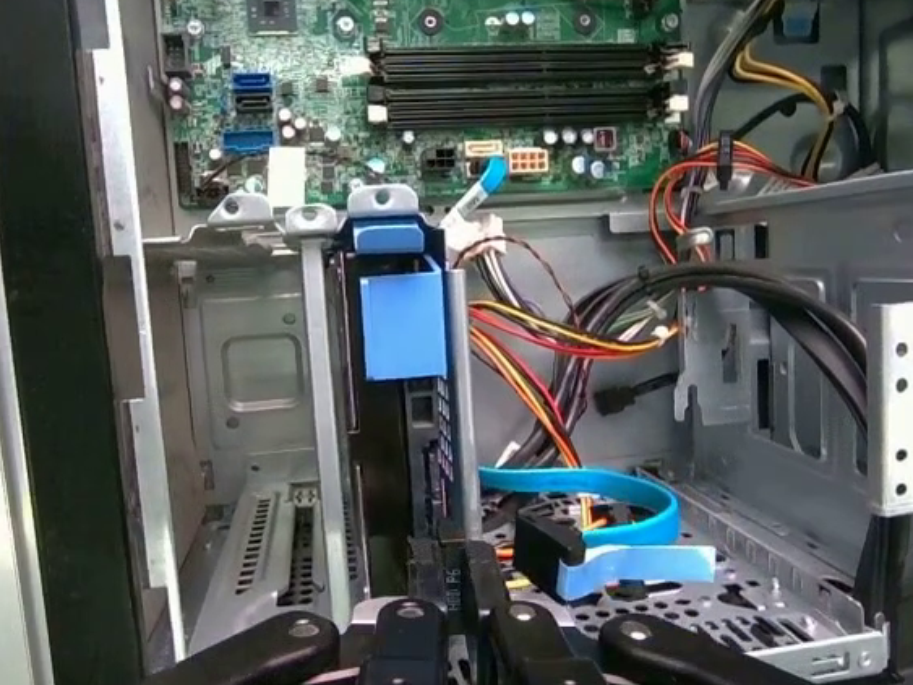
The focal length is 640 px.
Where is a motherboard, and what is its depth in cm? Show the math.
Position in the image: (344, 54)
Edges: (162, 64), (673, 64)
Size in pixels = 673 - 162 = 511 px
Physical size ≈ 23.3 cm
Distance from the camera = focal length * physical size / size in pixels = 640 * 23.3 / 511 = 29.2 cm
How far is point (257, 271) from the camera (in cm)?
30.8
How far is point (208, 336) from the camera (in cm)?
30.7
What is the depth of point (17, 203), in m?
0.133
